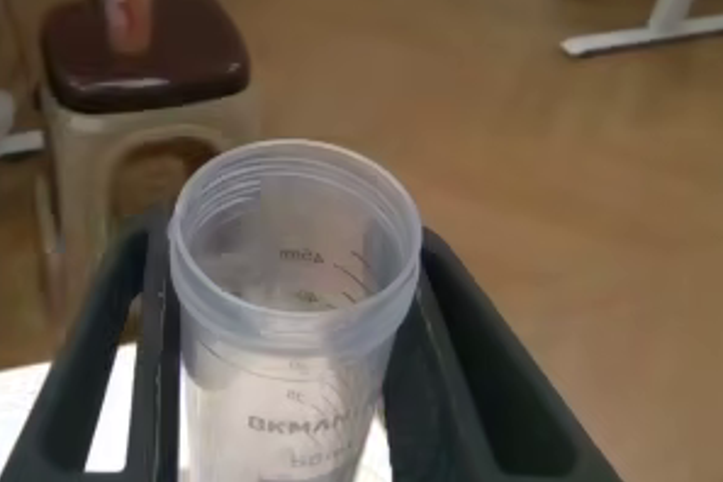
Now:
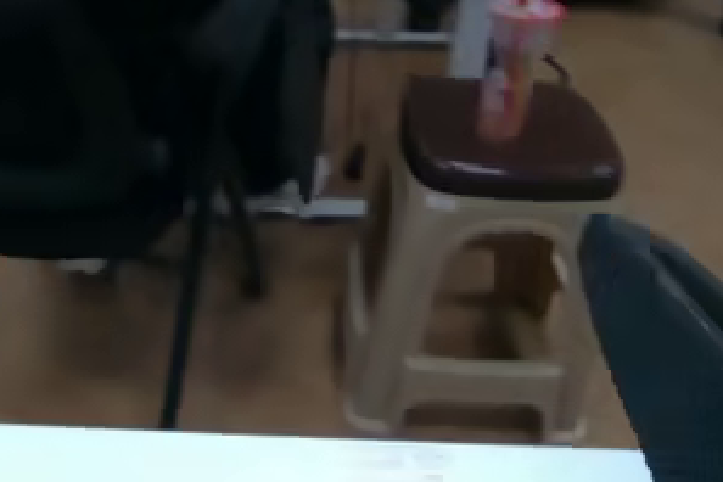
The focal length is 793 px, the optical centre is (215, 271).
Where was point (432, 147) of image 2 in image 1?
[69, 72]
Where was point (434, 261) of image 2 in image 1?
[98, 182]
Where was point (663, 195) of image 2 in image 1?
[330, 73]
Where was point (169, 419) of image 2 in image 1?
out of view
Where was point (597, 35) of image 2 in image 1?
out of view
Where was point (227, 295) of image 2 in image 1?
out of view
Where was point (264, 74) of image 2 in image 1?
out of view
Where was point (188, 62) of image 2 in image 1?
out of view
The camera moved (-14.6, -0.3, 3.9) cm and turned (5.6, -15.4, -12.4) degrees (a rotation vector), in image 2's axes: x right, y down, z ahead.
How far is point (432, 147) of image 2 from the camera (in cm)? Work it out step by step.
Match in image 1: (69, 72)
Lens distortion: small
With the camera's turn undone = (69, 72) rotated by (-5.6, 15.4, 12.4) degrees = (320, 150)
Shift in x = 320 - 432 = -112 px
Pixels from centre = 320 - 215 = 105 px
Depth = (focal length × move right - pixels from centre × move ahead) / shift = (793 × (-14.6) - 105 × 3.9) / (-112) = (-11577.8 - 409.5) / (-112) = -11987.3 / (-112) = 107.0 cm
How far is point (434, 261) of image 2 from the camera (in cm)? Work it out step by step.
Match in image 1: (98, 182)
Lens distortion: small
With the camera's turn undone = (98, 182) rotated by (-5.6, 15.4, 12.4) degrees = (324, 260)
Shift in x = 324 - 434 = -110 px
Pixels from centre = 324 - 215 = 109 px
Depth = (focal length × move right - pixels from centre × move ahead) / shift = (793 × (-14.6) - 109 × 3.9) / (-110) = (-11577.8 - 425.1) / (-110) = -12002.9 / (-110) = 109.1 cm
